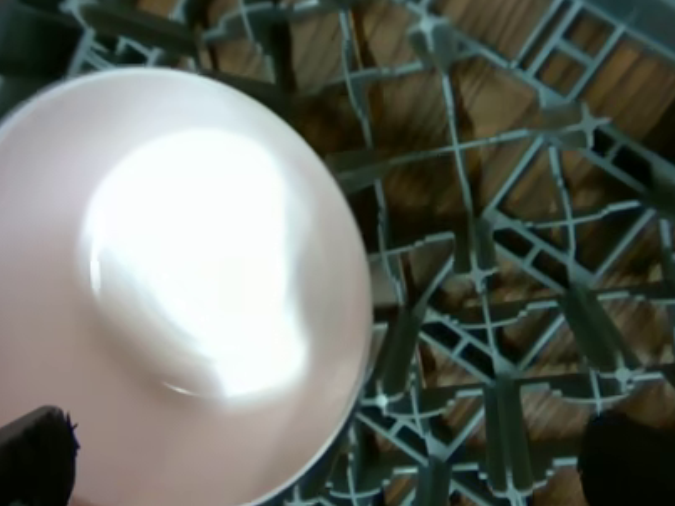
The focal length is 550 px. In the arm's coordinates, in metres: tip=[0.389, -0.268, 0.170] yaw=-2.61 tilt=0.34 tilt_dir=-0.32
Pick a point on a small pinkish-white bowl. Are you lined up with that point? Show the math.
Small pinkish-white bowl: at (158, 282)
Going straight down, the gripper lands at: (407, 254)
Gap right in the image: about -0.080 m
Gap up in the image: about 0.003 m
Image right, in the arm's axes = (cos(yaw), sin(yaw)) = (cos(-2.61), sin(-2.61)) = (-0.862, -0.507)
Image up, in the arm's axes = (-sin(yaw), cos(yaw)) = (0.507, -0.862)
Move = gap right * image right + gap up * image up = -0.080 * (-0.862, -0.507) + 0.003 * (0.507, -0.862) = (0.070, 0.038) m
New position = tip + move = (0.389, -0.268) + (0.070, 0.038) = (0.459, -0.230) m
Length of the move = sqrt(0.070^2 + 0.038^2) = 0.080 m
Lined up (within 0.02 m)? 0.080 >= 0.02, so no
